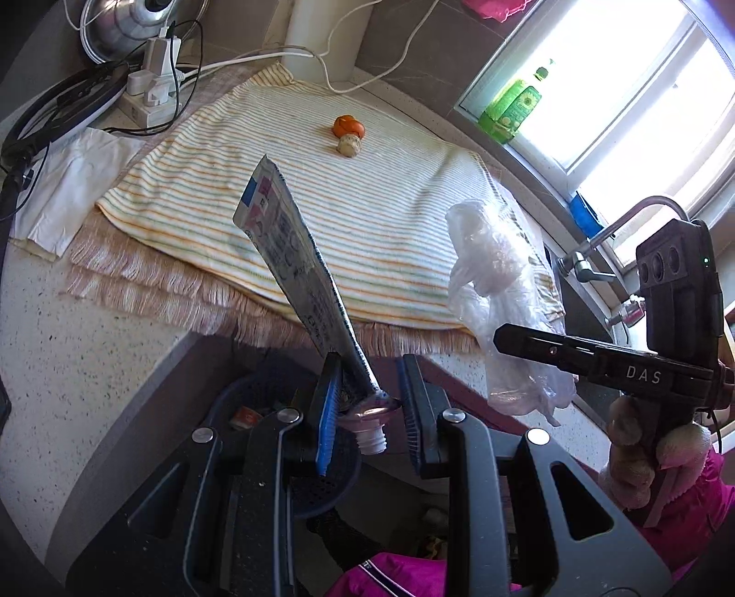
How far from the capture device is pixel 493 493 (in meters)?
0.045

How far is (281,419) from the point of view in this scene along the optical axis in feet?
0.241

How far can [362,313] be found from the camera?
0.241 meters

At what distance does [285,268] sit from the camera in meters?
0.136

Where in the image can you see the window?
(643,92)

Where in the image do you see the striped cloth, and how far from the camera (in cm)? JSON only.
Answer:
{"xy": [367, 220], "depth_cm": 29.5}

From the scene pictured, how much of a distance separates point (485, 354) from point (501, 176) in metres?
0.622

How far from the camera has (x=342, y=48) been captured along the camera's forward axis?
47.9 cm

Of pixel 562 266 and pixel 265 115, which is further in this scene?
pixel 562 266

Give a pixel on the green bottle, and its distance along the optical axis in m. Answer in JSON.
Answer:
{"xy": [510, 109], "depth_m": 0.513}

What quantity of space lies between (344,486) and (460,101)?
88.4 centimetres

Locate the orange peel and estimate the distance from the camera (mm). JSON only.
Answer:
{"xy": [347, 126], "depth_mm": 361}

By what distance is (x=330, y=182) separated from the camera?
306 millimetres

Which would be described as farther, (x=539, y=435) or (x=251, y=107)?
(x=251, y=107)

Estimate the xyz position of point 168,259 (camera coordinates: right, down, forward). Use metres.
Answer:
(-0.157, -0.024, 0.181)

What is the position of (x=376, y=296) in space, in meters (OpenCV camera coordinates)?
(0.007, 0.006, 0.250)

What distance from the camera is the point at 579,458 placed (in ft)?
0.915

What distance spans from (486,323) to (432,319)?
95mm

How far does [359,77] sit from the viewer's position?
1.950ft

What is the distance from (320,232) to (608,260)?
88.0 cm

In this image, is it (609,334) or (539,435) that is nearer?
(539,435)
